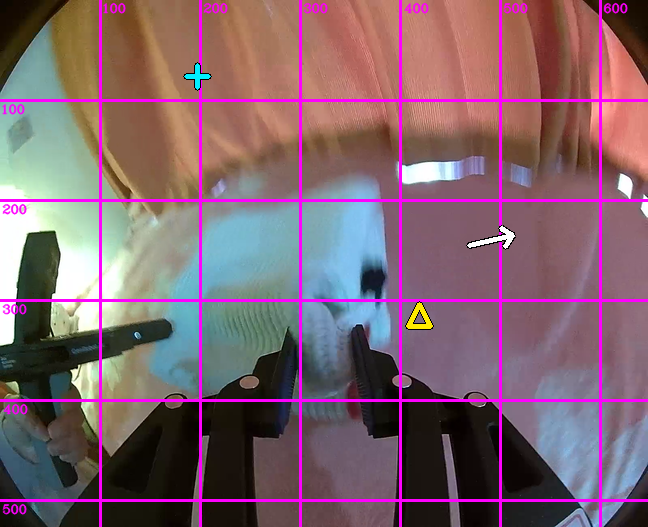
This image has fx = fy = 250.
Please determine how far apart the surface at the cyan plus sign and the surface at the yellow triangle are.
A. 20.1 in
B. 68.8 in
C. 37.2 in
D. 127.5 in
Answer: A.
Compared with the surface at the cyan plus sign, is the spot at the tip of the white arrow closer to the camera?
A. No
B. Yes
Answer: B.
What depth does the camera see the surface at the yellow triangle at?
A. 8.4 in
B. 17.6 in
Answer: A.
